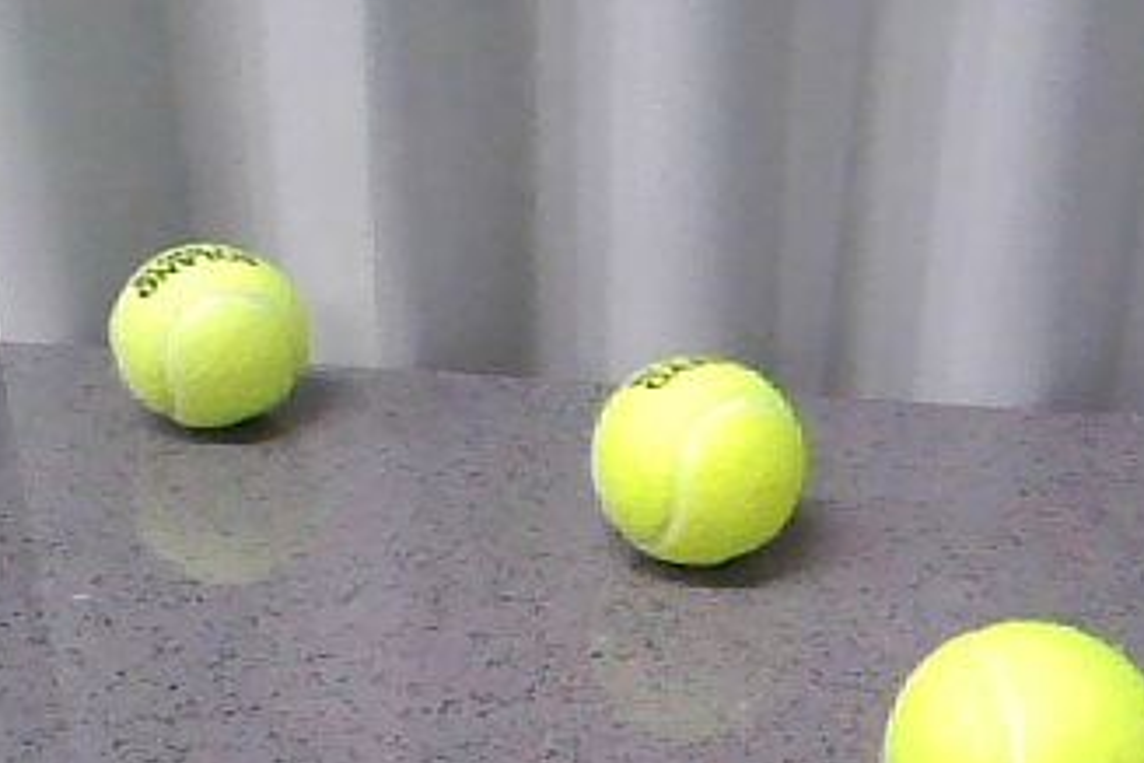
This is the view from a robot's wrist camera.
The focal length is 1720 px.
What's the camera depth reading for the Wilson tennis ball at 211,327 (centimetres)? Number only. 60.3
The Wilson tennis ball at 211,327 — how wide is it in reality (centimetres)? Number only. 6.8
